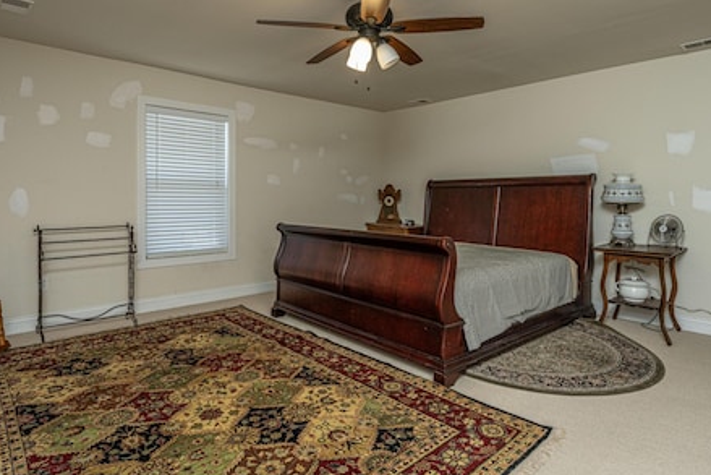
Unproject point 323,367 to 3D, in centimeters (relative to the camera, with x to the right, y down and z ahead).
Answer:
(-22, 88, 313)

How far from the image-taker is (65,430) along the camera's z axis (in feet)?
7.64

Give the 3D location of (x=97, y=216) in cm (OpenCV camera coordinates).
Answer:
(-245, -22, 424)

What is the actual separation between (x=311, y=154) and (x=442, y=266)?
3.39 metres

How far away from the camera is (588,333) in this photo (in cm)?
389

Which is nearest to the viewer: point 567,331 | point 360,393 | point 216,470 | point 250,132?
point 216,470

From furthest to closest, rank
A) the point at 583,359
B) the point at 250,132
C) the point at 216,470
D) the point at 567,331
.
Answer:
the point at 250,132 > the point at 567,331 > the point at 583,359 > the point at 216,470

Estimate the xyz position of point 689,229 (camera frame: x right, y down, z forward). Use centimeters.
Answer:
(300, -9, 397)

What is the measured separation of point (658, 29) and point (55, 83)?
5.01 meters

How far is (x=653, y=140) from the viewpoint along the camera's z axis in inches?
161

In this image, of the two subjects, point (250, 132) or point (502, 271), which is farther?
point (250, 132)

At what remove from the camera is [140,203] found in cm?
447

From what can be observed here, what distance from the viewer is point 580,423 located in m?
2.40

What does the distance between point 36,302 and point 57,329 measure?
12.1 inches

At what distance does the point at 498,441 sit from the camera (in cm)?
221

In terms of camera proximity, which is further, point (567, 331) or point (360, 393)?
point (567, 331)

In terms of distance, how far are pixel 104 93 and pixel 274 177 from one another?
2.02 metres

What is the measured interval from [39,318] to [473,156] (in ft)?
15.8

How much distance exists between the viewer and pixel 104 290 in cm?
433

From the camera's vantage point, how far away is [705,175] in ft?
12.6

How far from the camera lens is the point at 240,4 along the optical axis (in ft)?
9.40

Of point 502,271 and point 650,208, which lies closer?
point 502,271

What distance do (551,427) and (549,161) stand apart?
3.28m
